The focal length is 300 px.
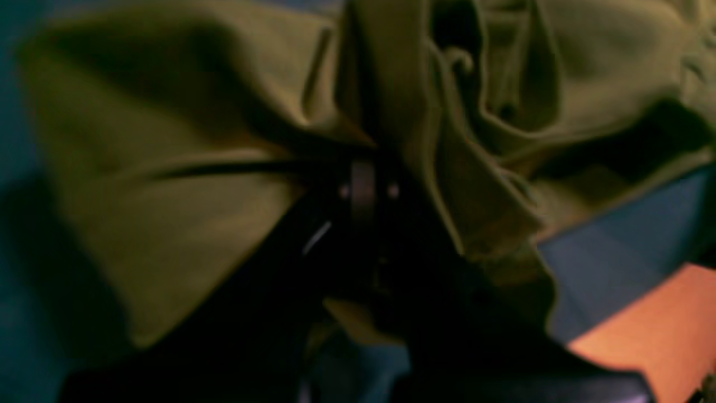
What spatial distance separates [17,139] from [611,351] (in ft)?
1.046

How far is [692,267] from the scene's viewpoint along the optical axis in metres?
0.183

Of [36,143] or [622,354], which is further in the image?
[622,354]

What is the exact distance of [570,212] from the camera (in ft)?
0.490

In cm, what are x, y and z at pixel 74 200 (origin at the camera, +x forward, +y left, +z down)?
(11.3, 10.9, -0.2)

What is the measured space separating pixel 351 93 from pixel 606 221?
159 millimetres

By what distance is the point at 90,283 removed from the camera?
0.133 m

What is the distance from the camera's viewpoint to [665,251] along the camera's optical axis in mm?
178

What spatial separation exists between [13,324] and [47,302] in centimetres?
1.8

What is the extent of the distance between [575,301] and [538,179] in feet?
0.262

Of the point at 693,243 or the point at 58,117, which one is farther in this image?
the point at 693,243

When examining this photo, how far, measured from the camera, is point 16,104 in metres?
0.123

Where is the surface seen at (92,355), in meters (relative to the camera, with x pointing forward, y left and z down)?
(0.135, 0.123, 0.068)

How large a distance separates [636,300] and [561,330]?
5.2cm

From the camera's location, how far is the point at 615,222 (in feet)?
0.561

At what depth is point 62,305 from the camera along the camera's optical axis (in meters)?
0.132

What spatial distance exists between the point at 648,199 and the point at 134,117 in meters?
0.258

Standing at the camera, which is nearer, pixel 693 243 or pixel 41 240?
pixel 41 240

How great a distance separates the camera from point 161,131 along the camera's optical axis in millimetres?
115

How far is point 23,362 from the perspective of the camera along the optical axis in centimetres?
13.1

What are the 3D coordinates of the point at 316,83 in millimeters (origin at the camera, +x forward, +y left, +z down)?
(116, 18, -47)
